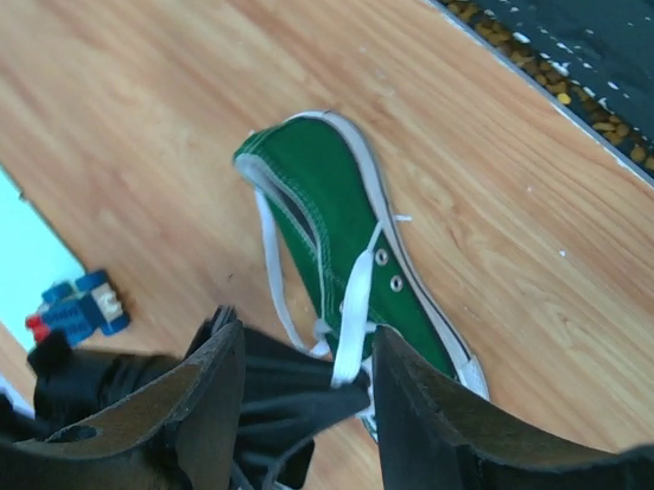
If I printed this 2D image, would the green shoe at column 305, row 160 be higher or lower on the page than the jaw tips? higher
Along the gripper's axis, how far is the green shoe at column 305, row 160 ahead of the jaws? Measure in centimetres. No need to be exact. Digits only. 13
